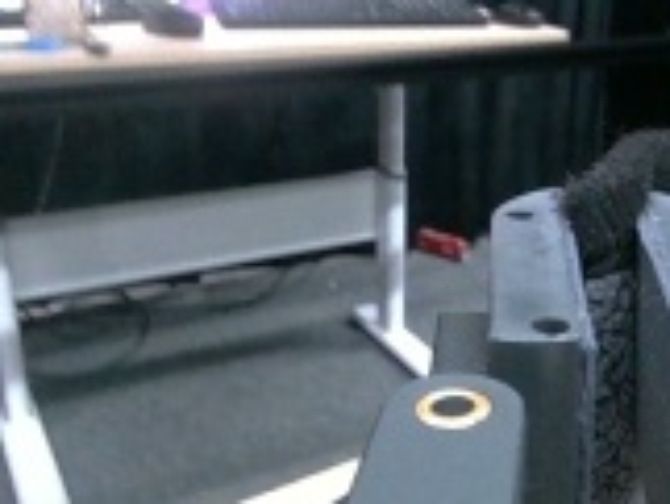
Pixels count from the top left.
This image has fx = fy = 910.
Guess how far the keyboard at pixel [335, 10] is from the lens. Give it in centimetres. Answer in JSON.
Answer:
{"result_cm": 148.2}
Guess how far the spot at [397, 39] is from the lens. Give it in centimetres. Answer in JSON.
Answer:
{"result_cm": 134.3}
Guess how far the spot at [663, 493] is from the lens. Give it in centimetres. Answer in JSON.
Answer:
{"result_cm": 8.1}
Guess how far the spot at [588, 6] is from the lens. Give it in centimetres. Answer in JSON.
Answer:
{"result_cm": 242.0}
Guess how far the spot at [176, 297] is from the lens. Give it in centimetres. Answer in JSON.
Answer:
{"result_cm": 219.3}
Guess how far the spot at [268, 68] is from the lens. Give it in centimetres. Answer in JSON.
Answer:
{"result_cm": 115.0}
